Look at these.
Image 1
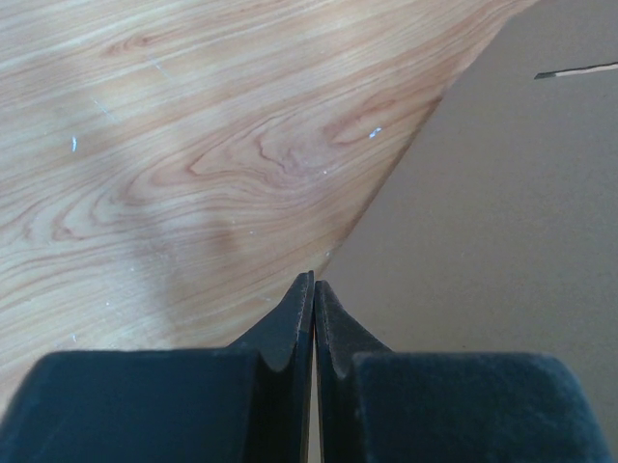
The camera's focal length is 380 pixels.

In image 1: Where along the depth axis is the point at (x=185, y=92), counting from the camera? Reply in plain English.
Looks like 7.8 inches.

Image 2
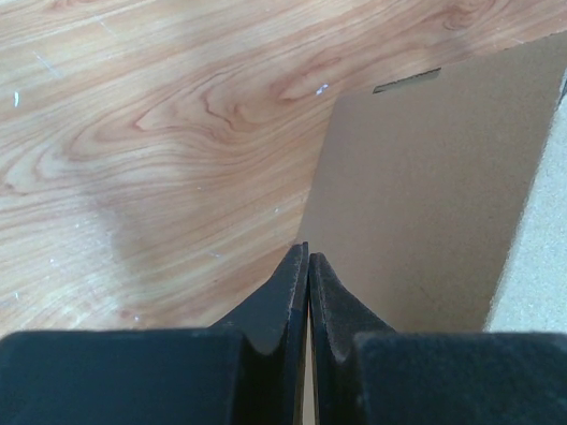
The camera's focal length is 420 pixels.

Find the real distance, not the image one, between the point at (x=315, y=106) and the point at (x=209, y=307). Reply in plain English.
It's about 5.6 inches.

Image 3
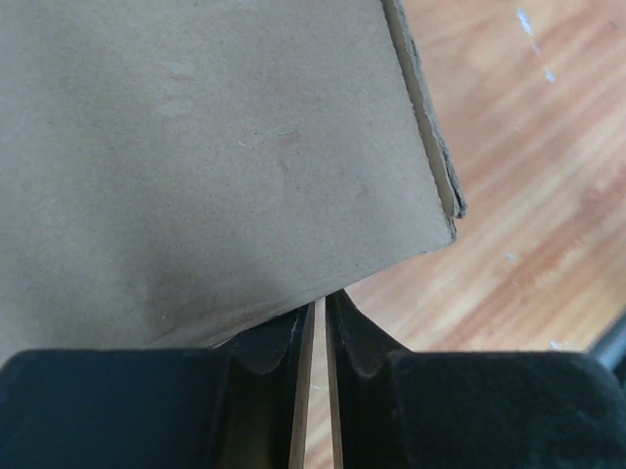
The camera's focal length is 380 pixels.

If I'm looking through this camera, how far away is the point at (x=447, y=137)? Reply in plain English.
Approximately 7.2 inches.

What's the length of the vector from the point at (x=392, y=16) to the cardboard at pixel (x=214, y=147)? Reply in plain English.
Roughly 3.9 inches in a straight line.

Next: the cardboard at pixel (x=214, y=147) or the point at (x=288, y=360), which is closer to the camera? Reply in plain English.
The point at (x=288, y=360) is nearer.

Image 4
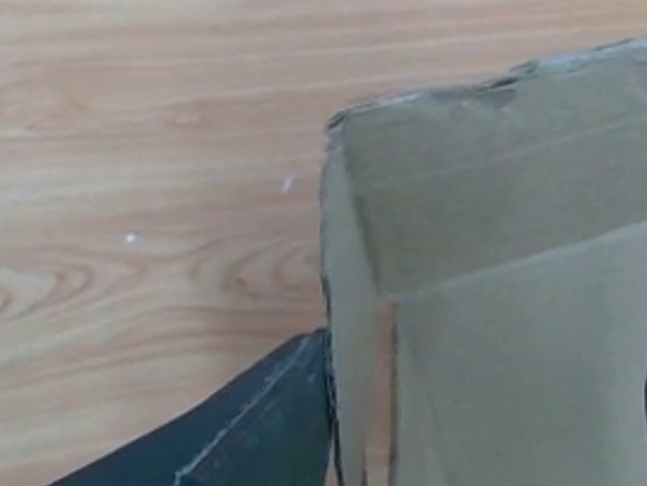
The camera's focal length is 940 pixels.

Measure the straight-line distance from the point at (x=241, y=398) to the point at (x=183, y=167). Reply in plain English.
Estimated: 11.1 inches.

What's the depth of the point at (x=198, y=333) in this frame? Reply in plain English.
14.7 inches, roughly.

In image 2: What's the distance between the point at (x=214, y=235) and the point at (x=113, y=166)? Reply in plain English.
About 2.7 inches apart.

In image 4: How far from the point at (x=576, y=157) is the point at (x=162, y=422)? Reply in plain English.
Just about 9.4 inches.

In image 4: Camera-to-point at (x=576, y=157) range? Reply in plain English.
6.4 inches, roughly.

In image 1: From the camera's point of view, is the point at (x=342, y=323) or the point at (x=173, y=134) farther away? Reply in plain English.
The point at (x=173, y=134) lies farther out.

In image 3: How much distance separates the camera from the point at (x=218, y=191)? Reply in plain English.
That's 5.3 inches.

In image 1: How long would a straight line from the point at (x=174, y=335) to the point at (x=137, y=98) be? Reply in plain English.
Somewhere around 5.2 inches.

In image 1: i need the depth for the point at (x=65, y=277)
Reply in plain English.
Close to 7.8 inches.

